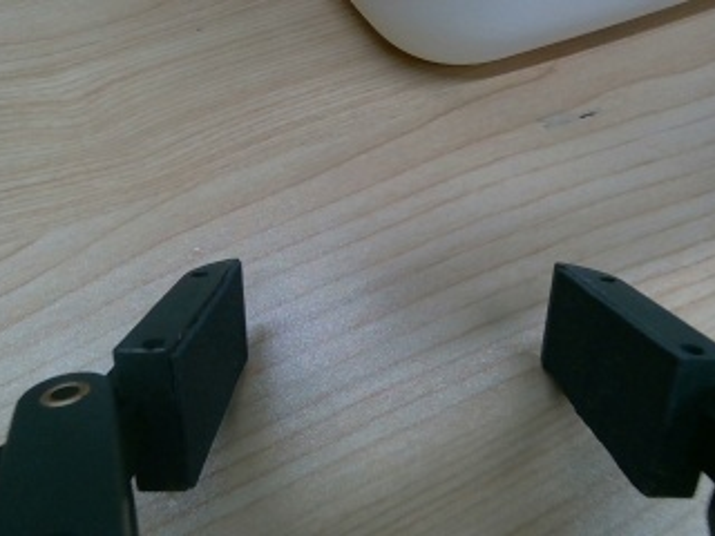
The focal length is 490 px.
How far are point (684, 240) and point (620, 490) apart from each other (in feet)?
0.218

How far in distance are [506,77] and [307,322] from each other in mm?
102

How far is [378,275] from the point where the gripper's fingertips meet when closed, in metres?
0.007

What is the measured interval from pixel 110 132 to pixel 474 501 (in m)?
0.133

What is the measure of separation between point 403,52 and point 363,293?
0.287ft

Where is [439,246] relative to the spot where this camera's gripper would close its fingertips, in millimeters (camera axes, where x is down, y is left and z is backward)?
(-13, -13, -8)

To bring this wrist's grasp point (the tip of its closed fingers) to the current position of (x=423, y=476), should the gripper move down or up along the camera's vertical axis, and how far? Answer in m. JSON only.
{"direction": "down", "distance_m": 0.034}

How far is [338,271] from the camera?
4.64 inches

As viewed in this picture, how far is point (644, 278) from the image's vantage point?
4.67 inches

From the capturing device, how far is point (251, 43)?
15.8 cm

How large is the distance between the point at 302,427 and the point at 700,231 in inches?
4.38

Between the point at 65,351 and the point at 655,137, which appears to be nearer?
the point at 65,351

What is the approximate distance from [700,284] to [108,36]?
0.618ft

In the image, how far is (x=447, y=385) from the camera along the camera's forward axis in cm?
10.5

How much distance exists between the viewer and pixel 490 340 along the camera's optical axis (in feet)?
0.361

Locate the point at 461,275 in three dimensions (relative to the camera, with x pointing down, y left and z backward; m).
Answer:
(0.002, -0.025, -0.118)

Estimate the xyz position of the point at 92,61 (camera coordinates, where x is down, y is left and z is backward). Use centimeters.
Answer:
(-6.6, 8.4, -15.2)

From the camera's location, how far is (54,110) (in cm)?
14.1

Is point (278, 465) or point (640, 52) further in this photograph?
point (640, 52)

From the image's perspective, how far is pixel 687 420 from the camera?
6.4 cm

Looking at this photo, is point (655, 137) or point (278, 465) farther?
point (655, 137)

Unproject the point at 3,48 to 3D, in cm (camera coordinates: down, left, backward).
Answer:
(-7.2, 11.5, -15.4)

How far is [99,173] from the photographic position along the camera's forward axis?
5.13 inches

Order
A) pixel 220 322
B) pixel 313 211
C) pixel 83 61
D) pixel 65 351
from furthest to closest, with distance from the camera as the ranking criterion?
pixel 83 61 → pixel 313 211 → pixel 65 351 → pixel 220 322

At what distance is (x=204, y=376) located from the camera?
72 mm

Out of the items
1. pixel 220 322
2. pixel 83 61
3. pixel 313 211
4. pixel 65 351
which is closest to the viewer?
pixel 220 322

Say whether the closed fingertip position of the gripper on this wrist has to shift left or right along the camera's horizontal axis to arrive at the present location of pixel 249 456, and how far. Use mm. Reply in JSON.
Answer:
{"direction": "left", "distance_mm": 29}
